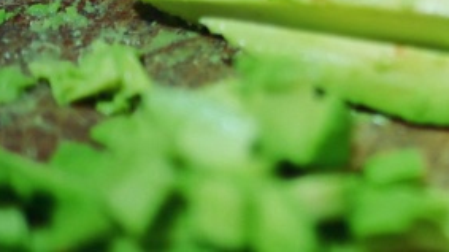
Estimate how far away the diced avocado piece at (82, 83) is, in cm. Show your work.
Endpoints: (29, 65), (151, 84)
Physical size ≈ 2.0 cm
Size in the image = √((151 − 29)² + (84 − 65)²) = 123 px
Focal length ≈ 1580 px
Distance = focal length × physical size ÷ size in the image = 1580 × 2.0 ÷ 123 = 25.7 cm
